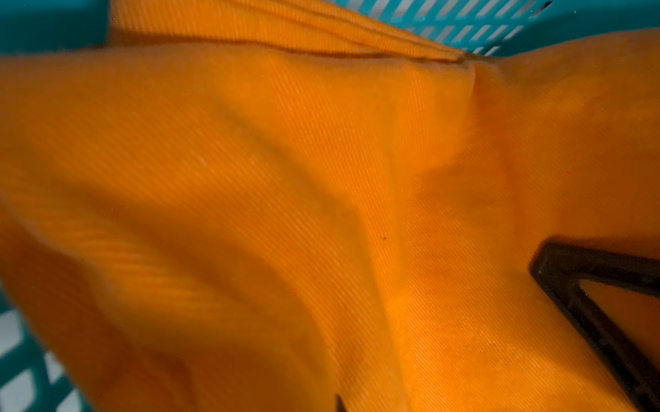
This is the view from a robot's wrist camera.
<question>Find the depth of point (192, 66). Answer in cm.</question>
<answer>8.0</answer>
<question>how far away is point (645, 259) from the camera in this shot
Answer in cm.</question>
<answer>12.2</answer>
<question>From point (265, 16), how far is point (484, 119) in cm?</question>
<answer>9.6</answer>
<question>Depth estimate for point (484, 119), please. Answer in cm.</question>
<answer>14.9</answer>
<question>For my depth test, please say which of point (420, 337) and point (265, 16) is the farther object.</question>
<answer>point (420, 337)</answer>
